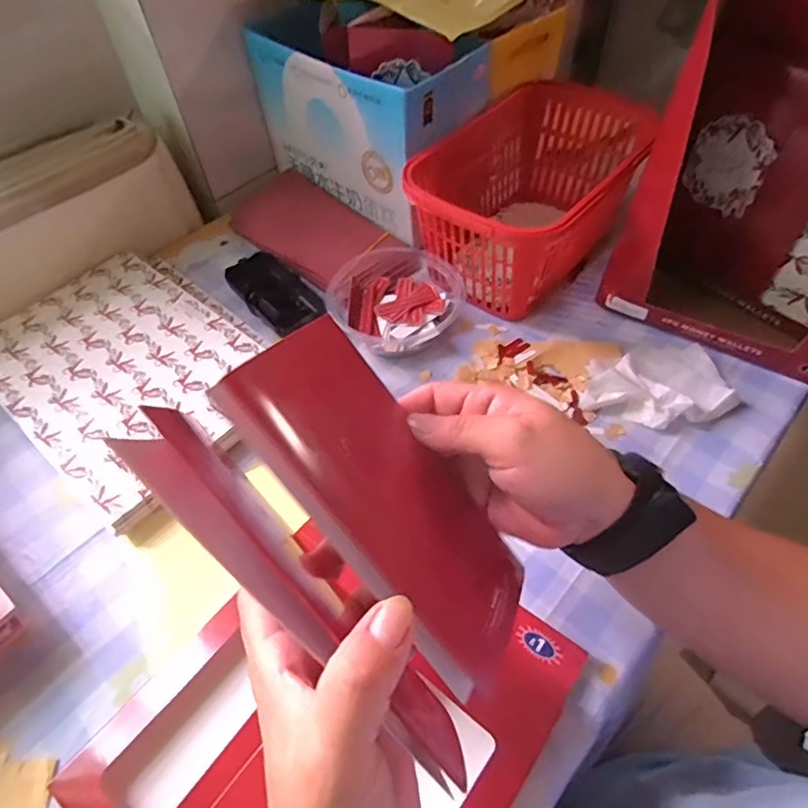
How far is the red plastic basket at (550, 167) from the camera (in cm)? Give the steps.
Endpoints: (468, 300), (657, 116)
Real size ≈ 24.0 cm
Apparent size = √((657 - 468)² + (300 - 116)²) = 264 px
Focal length ≈ 540 px
Distance from the camera = focal length × real size / apparent size = 540 × 24.0 / 264 = 49.1 cm
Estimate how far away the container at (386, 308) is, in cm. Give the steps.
Endpoints: (325, 299), (464, 299)
Real size ≈ 12.5 cm
Apparent size = 464 - 325 = 139 px
Distance from the camera = focal length × real size / apparent size = 540 × 12.5 / 139 = 48.6 cm
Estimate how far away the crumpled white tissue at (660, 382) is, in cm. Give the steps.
Endpoints: (580, 401), (738, 394)
Real size ≈ 12.6 cm
Apparent size = √((738 - 580)² + (401 - 394)²) = 158 px
Distance from the camera = focal length × real size / apparent size = 540 × 12.6 / 158 = 43.1 cm
